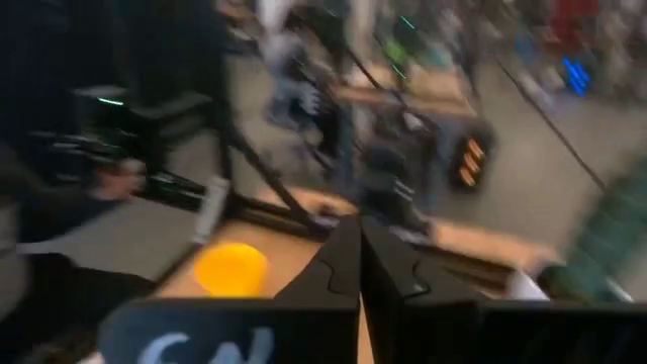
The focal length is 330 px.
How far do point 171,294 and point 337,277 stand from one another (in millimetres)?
620

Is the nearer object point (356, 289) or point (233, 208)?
point (356, 289)

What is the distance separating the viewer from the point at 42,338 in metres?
0.48

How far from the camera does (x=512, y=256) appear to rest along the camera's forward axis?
71.1 cm

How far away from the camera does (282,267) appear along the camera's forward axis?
2.184ft

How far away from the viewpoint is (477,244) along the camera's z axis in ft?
2.44

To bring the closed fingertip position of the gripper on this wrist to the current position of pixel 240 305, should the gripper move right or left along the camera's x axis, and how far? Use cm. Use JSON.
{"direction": "left", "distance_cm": 1.9}

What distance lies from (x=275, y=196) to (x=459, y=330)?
0.81 meters

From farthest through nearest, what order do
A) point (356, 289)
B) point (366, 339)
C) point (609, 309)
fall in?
point (366, 339), point (356, 289), point (609, 309)

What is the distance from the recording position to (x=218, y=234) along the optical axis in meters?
0.74

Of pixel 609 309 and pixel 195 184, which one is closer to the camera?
pixel 609 309

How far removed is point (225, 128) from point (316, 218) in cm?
29.2

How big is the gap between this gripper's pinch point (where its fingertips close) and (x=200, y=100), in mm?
683

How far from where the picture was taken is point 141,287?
0.60 meters

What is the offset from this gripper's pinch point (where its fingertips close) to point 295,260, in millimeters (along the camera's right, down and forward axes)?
(-65, 150, 576)

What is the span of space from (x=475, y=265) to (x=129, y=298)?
670 mm

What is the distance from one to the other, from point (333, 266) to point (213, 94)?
71.1 cm

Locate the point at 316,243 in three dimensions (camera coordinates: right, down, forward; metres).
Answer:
(-0.011, 0.143, 0.738)

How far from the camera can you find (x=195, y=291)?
59.8cm

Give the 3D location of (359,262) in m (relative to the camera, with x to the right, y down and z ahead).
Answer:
(0.009, 0.019, 0.077)

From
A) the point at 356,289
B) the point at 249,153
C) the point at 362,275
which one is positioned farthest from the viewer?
the point at 249,153

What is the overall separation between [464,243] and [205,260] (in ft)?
1.84

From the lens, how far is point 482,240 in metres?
0.76

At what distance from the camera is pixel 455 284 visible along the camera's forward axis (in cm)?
6.3

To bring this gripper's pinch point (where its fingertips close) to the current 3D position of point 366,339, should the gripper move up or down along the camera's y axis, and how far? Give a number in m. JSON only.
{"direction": "down", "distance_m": 0.244}

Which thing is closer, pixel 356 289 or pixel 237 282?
pixel 356 289

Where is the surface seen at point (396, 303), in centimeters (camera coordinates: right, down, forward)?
(1.4, 2.4, 6.3)
